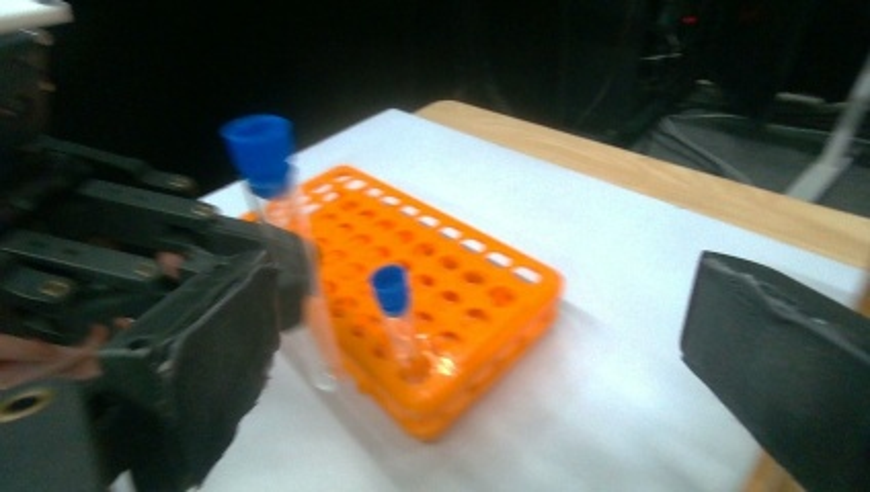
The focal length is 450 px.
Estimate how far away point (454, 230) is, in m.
0.326
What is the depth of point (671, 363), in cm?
26.5
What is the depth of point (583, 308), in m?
0.307
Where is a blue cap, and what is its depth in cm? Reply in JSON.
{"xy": [257, 134], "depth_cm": 11.6}
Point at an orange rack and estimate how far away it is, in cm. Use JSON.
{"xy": [485, 292], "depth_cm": 26.5}
